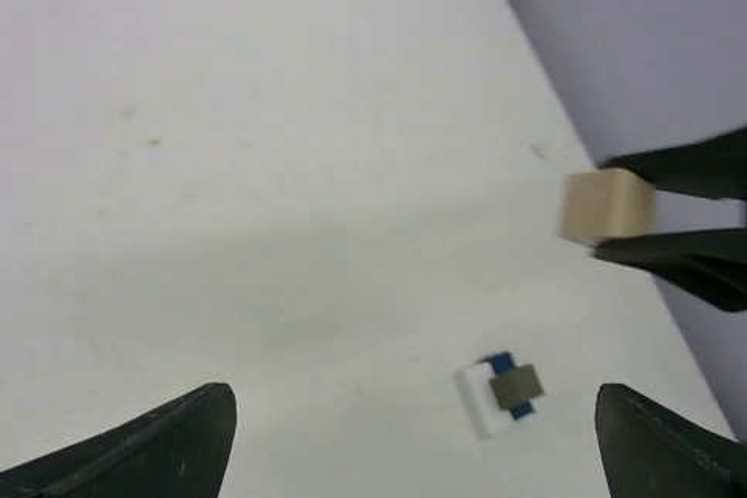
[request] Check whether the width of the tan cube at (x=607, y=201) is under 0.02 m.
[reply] no
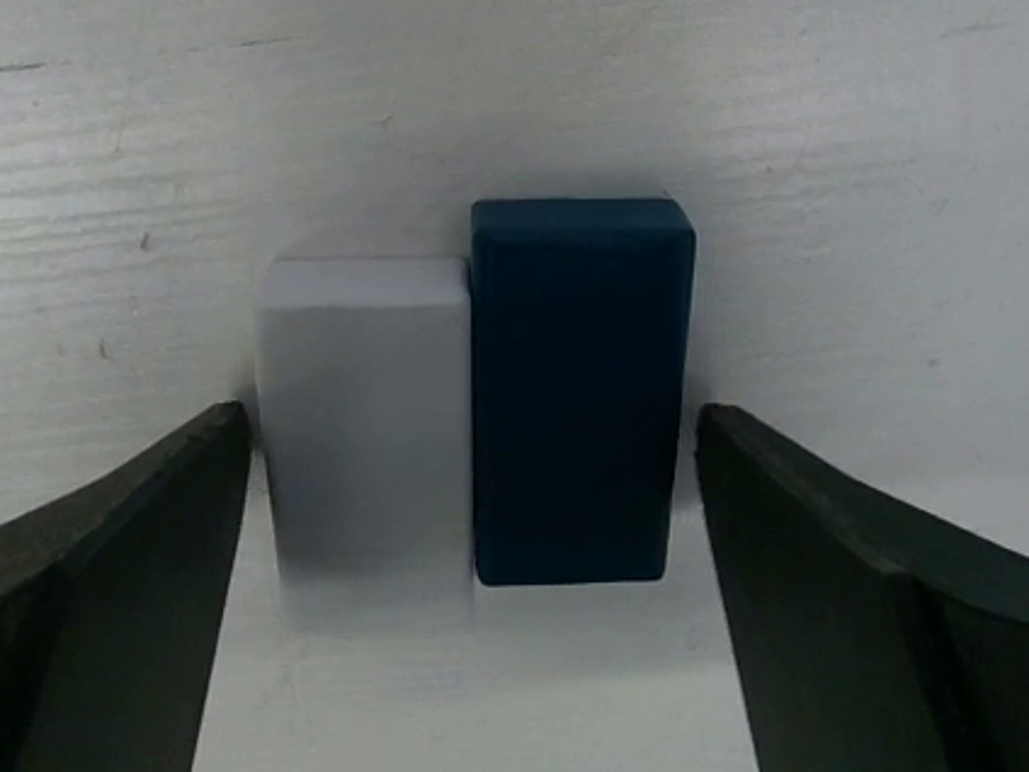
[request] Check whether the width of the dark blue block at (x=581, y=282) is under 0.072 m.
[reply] yes
